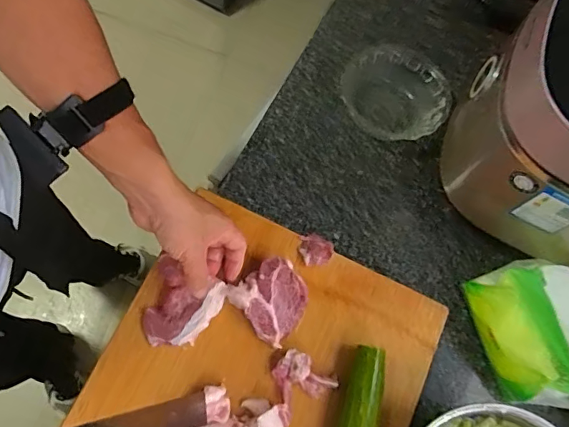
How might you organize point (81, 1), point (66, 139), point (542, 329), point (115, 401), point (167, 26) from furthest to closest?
point (167, 26), point (542, 329), point (115, 401), point (66, 139), point (81, 1)

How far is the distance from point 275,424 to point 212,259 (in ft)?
0.575

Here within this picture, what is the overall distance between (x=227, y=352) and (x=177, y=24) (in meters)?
1.353

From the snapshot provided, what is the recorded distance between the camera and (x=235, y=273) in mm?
511

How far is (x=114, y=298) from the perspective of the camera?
51.04 inches

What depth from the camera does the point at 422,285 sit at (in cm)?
58.1

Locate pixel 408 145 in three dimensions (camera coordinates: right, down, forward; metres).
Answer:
(0.155, -0.087, 0.635)

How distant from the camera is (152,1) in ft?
5.047

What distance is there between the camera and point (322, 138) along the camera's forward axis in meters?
0.624

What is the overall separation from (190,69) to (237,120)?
23.5cm

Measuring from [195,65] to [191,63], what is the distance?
0.046 ft

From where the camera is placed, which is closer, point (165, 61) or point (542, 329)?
point (542, 329)

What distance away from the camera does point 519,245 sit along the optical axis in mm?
559

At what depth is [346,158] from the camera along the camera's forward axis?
62.0 cm

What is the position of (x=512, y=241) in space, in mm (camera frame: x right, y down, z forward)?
(247, 31, 560)

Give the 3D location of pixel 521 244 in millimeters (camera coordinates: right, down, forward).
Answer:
(254, 34, 557)

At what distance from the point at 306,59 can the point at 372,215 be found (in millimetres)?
232

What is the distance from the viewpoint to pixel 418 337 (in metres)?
0.541

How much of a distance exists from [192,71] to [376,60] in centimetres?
106.2

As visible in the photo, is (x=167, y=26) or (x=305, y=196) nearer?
(x=305, y=196)

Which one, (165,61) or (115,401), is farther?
(165,61)

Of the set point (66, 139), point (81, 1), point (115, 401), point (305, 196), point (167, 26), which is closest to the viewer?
point (81, 1)

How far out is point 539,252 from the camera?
1.809ft
